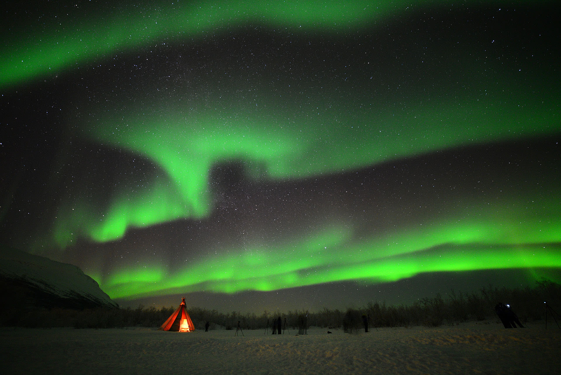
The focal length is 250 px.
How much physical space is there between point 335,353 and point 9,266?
190ft

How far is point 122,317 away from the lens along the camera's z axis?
86.3 ft

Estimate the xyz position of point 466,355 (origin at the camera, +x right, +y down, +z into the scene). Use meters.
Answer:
(5.95, 5.38, 8.00)

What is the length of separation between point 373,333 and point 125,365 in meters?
13.4

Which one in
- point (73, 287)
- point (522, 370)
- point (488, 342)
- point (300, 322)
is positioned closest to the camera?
point (522, 370)

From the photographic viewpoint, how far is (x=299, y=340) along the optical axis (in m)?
13.8

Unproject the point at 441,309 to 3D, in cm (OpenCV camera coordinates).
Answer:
(1389, 1044, 2152)

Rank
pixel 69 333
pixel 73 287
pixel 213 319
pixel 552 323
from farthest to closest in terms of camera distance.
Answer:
pixel 73 287 → pixel 213 319 → pixel 69 333 → pixel 552 323

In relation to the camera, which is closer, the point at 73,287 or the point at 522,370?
the point at 522,370

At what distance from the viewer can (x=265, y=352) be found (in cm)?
1102

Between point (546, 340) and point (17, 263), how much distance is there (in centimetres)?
6817

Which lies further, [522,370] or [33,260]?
[33,260]

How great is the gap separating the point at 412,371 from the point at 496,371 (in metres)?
2.07

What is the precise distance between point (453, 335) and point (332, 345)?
17.0 ft

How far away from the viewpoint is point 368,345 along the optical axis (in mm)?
10555

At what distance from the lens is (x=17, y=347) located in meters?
10.6

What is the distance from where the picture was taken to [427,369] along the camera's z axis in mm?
7145

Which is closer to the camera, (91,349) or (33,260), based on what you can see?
(91,349)

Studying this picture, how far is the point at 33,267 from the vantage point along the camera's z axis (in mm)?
47438

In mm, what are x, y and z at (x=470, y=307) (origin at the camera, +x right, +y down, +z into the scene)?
(15090, 9531, 19828)

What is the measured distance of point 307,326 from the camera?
999 inches

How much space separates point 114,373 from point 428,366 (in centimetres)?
950

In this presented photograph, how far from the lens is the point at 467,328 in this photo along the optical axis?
1372 centimetres
